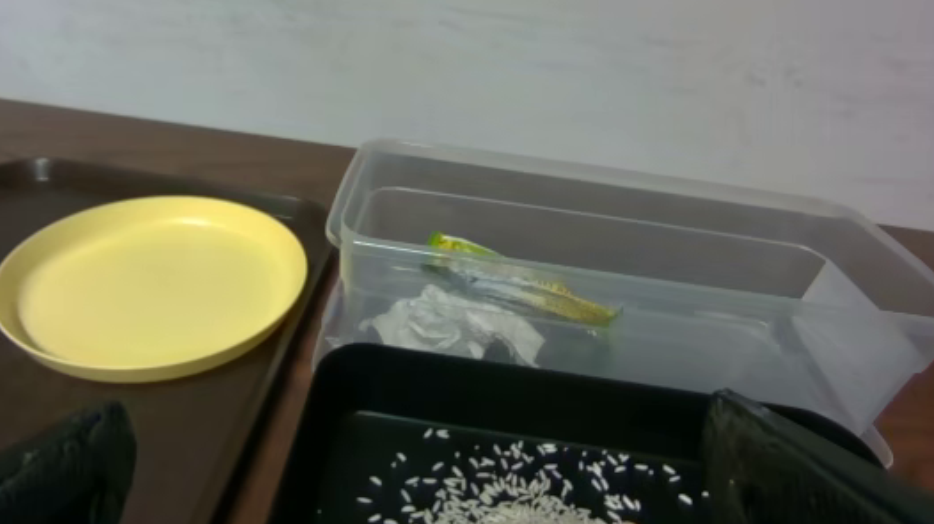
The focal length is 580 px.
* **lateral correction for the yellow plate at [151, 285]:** left
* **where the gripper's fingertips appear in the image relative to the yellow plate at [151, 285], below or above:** below
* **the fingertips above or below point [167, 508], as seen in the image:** above
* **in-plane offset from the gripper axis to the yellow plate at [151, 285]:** left 0.168m / down 0.115m
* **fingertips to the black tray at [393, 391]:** 0.215m
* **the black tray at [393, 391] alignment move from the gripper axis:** left 0.007m / down 0.130m
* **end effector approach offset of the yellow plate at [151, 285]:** 0.257m
